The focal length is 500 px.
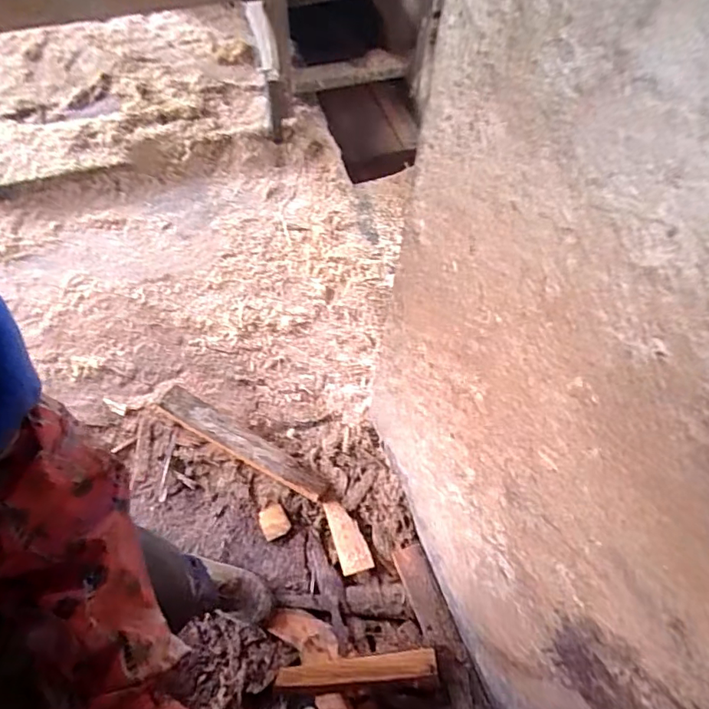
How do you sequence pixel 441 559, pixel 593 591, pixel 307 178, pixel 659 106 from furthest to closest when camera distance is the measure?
pixel 307 178, pixel 441 559, pixel 593 591, pixel 659 106

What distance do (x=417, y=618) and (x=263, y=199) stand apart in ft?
5.048

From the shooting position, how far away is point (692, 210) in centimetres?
29.9

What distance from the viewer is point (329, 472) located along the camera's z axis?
132.7 centimetres

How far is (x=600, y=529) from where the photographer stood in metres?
0.484

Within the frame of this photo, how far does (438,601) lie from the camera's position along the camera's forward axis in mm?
1132

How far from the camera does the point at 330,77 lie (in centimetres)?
203.5

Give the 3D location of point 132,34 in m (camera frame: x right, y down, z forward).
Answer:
(-0.967, -1.391, 2.168)

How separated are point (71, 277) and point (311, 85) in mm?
1208

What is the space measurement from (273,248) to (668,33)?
5.210 feet

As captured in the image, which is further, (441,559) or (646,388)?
(441,559)

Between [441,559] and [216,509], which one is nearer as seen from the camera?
[441,559]

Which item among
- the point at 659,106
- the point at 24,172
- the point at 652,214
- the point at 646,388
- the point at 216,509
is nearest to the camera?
the point at 659,106

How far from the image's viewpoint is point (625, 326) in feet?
1.244

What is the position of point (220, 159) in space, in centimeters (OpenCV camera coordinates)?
(-53.5, -77.5, 198.9)

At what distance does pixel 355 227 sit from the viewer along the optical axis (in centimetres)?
186.7

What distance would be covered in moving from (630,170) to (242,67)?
7.846 feet

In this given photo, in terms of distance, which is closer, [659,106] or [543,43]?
[659,106]

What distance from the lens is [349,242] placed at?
1.798 meters

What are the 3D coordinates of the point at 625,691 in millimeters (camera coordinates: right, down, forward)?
(277, 346, 515)

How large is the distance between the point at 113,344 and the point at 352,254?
838mm

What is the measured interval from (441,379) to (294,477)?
0.637m

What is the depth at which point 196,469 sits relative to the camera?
52.22 inches
